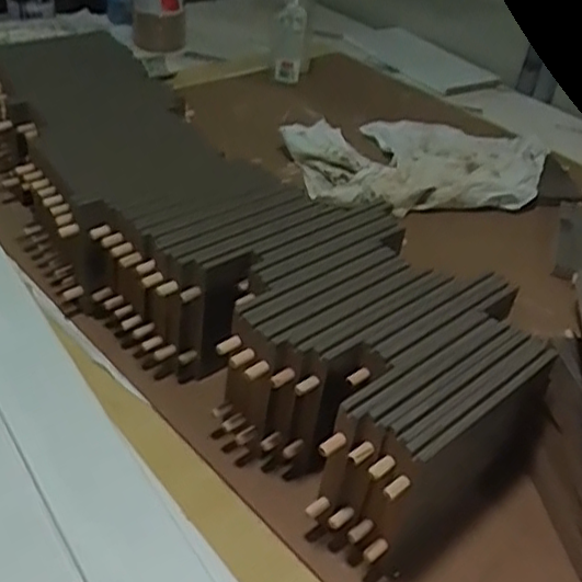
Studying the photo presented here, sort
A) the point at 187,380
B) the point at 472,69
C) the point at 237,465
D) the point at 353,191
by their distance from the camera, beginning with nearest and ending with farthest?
the point at 237,465
the point at 187,380
the point at 353,191
the point at 472,69

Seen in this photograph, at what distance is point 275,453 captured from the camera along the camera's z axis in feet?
1.679

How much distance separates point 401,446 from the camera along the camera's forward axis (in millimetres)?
409

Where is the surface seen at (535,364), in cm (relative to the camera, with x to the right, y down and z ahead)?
(16.6, 5.0, 47.3)

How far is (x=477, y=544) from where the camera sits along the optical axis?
1.617 feet

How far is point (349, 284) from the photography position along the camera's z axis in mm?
524

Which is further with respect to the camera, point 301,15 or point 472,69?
point 472,69

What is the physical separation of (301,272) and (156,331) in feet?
0.439

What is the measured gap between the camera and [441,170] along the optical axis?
89.9cm

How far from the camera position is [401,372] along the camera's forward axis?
1.494 feet

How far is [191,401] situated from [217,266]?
0.419ft

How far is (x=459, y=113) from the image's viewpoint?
3.464ft

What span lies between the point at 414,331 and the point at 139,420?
0.783ft

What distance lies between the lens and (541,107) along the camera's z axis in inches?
47.45

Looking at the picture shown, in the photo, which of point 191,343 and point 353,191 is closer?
point 191,343

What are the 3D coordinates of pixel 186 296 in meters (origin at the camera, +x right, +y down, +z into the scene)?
(-0.078, 0.004, 0.528)

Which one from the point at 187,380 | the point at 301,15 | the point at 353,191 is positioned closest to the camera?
the point at 187,380

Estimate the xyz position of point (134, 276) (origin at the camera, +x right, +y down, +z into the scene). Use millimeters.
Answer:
(-124, -11, 560)

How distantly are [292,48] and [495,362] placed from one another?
753 millimetres

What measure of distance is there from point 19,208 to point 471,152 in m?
0.585

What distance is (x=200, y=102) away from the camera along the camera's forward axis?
987 millimetres

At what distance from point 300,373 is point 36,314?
0.900ft

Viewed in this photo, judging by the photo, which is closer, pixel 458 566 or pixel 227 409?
pixel 458 566
